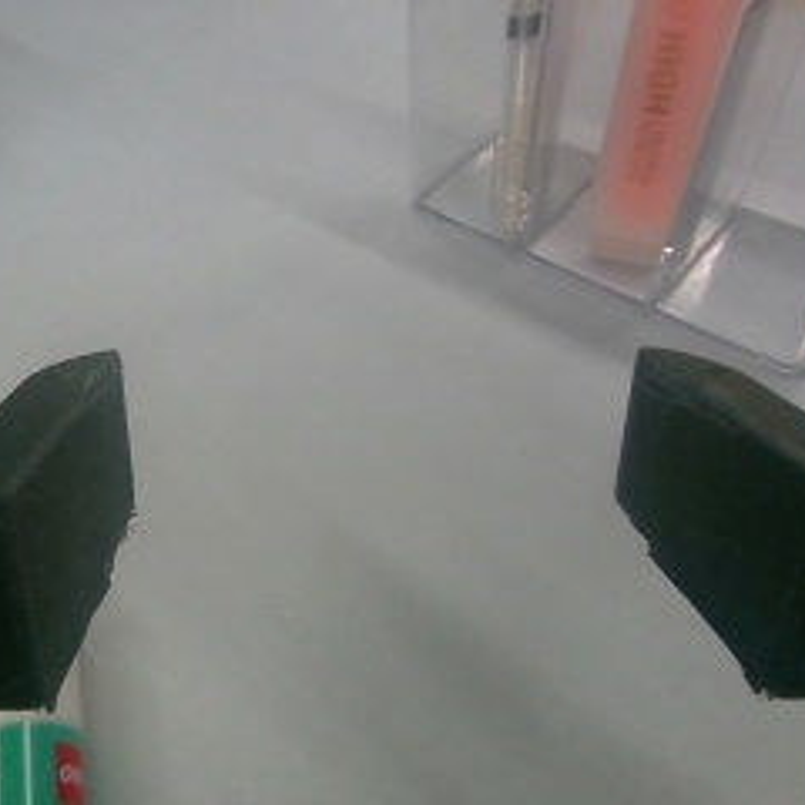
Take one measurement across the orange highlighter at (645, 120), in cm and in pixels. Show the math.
Real size: about 2.2 cm
Edges: (612, 110), (702, 138)
Size in the image = sqrt((702 - 612)^2 + (138 - 110)^2) = 94 px
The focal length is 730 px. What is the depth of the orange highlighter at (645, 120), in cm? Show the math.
Depth = focal length * real size / size in the image = 730 * 2.2 / 94 = 17.1 cm
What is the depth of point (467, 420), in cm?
18.3
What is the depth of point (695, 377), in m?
0.089
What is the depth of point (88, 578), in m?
0.083
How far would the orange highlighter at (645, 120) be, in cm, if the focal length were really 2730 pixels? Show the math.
Depth = focal length * real size / size in the image = 2730 * 2.2 / 94 = 63.9 cm
